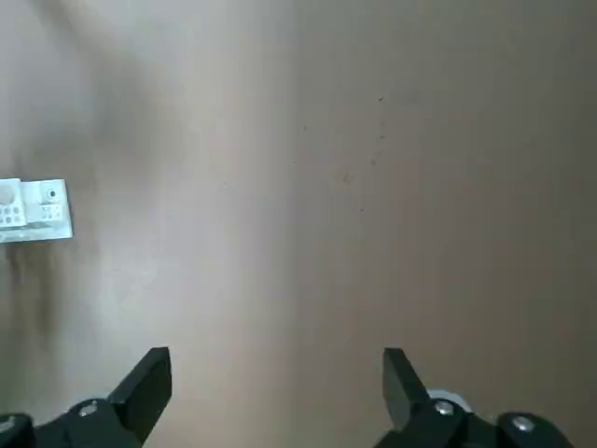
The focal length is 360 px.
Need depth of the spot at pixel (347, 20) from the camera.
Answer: I'd estimate 55.3 centimeters.
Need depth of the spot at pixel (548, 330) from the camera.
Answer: I'd estimate 58.4 centimeters.
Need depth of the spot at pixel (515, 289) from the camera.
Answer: I'd estimate 58.0 centimeters.
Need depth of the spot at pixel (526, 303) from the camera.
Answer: I'd estimate 58.1 centimeters.
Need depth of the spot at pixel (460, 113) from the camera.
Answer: I'd estimate 55.6 centimeters.
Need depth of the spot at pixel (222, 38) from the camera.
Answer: I'd estimate 57.0 centimeters.
